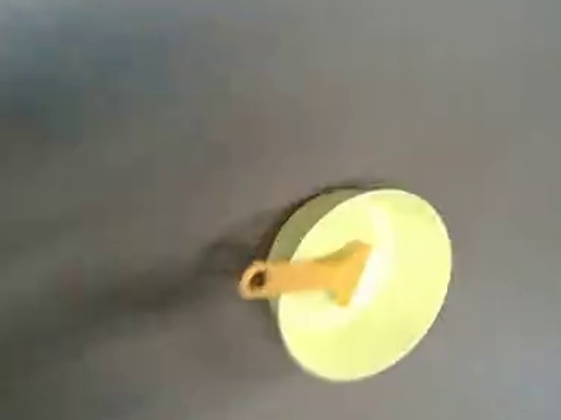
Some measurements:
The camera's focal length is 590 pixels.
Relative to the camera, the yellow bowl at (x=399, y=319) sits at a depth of 0.38 meters.
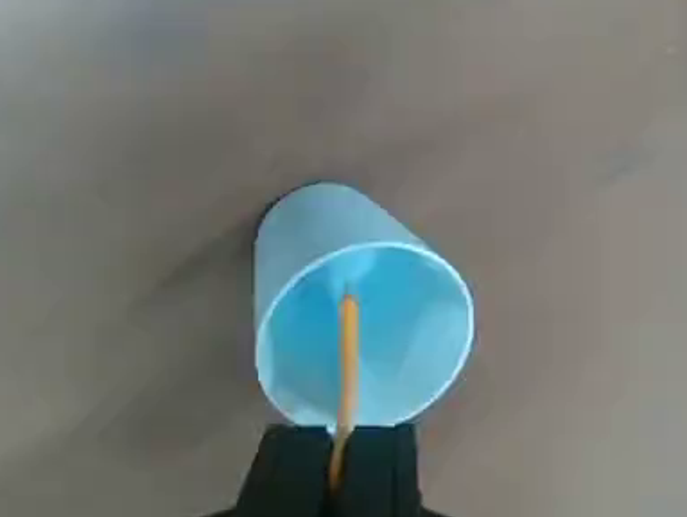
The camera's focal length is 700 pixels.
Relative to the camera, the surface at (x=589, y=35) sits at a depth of 0.30 meters.
